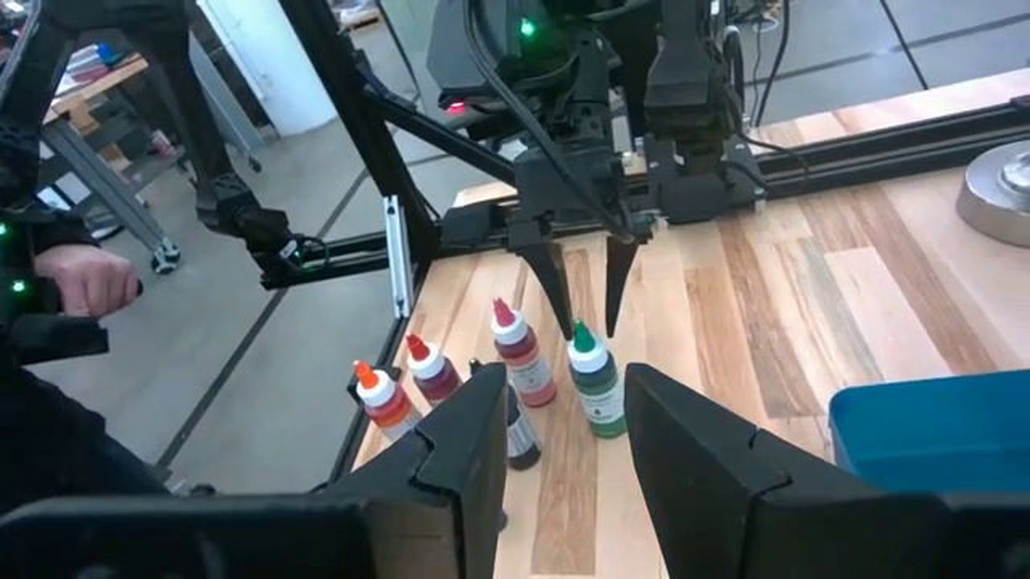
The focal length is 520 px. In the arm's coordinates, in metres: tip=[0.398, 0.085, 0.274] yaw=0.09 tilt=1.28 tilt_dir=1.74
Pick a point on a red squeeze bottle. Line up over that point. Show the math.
Red squeeze bottle: at (438, 380)
Spot straight below the gripper: below the picture
Offset right in the picture ≈ -0.134 m
Offset up in the picture ≈ 0.219 m
Picture right, in the arm's axes = (cos(yaw), sin(yaw)) = (cos(0.09), sin(0.09)) = (0.996, 0.090)
Picture up, in the arm's axes = (-sin(yaw), cos(yaw)) = (-0.090, 0.996)
Move = offset right × picture right + offset up × picture up = -0.134 × (0.996, 0.090) + 0.219 × (-0.090, 0.996) = (-0.153, 0.206) m
New position = tip + move = (0.398, 0.085) + (-0.153, 0.206) = (0.245, 0.291) m
Distance to move = √((-0.153)² + 0.206²) = 0.257 m
Lined up before moving (within 0.02 m)? 0.257 ≥ 0.02, so no
